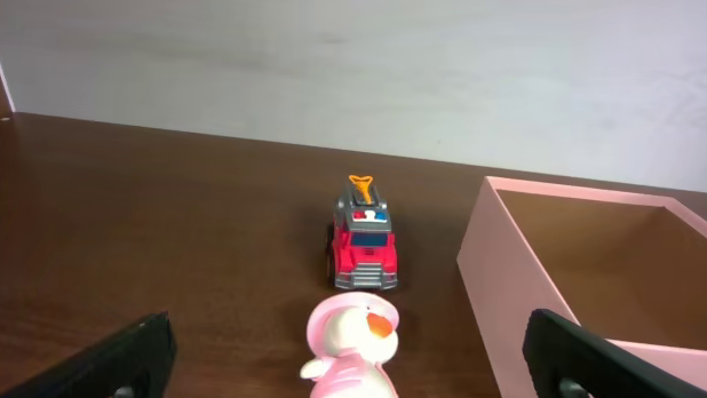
How far does the surface at (653, 54) sit from the surface at (633, 29) in inches? 2.1 inches
What's the depth to the surface at (5, 369) in inches? 9.6 inches
how much farther is the surface at (653, 54) compared to the surface at (347, 327)
In inches, please. 11.7 inches
How far is it from the surface at (293, 149) over to the surface at (5, 369) in inches? 17.3 inches
Distance, the surface at (579, 160) to the surface at (347, 327) in inches? 22.4 inches
